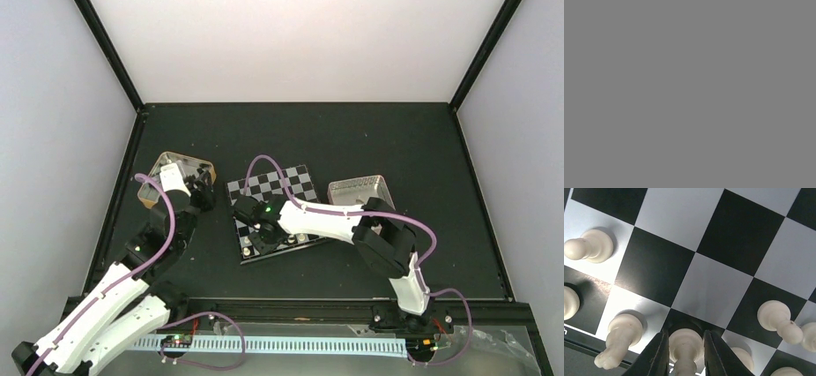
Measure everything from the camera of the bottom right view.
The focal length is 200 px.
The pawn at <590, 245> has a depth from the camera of 3.0 in.
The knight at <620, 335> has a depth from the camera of 3.4 in.
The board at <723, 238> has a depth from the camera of 3.6 in.
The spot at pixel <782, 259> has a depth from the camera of 3.8 in.
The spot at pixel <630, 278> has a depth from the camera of 3.8 in.
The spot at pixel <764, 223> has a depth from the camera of 3.6 in.
